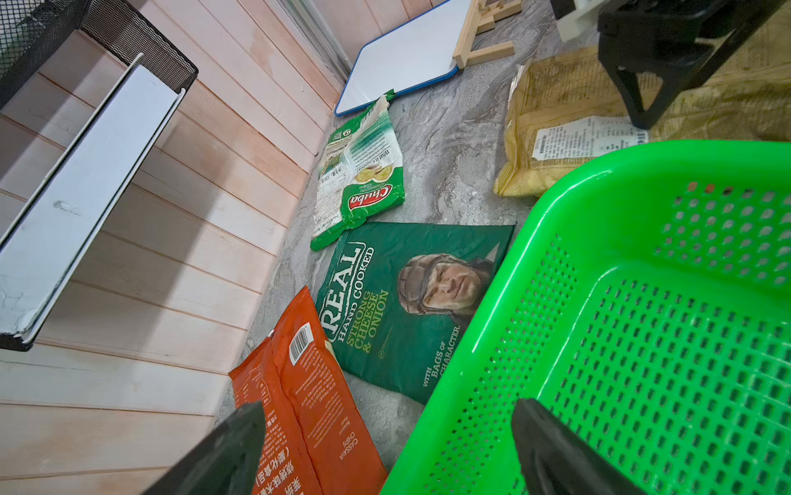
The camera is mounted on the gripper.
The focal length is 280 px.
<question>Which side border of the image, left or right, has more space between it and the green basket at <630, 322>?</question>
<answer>Left.</answer>
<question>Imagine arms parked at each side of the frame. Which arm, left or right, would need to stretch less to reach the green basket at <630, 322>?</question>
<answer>Right.</answer>
